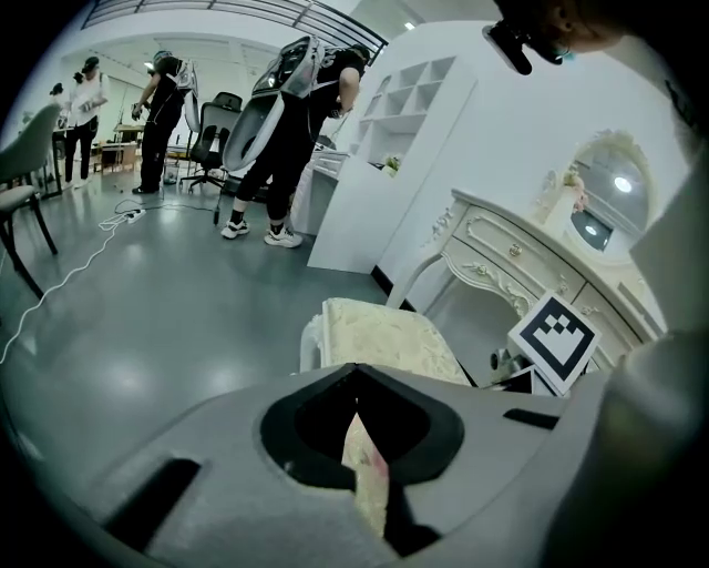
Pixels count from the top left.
Input: Give me the range from the camera to the spot at [316, 169].
Output: approximately 117 cm
Input: Please report the distance between the lens and the spot at [390, 240].
Output: approximately 130 cm
Input: is the camera less than 10 cm away from the spot at [456, 376]
Write 1 for yes and 0 for no.
Output: 0
Input: What distance separates the spot at [407, 352] from the camera?
Output: approximately 24 cm
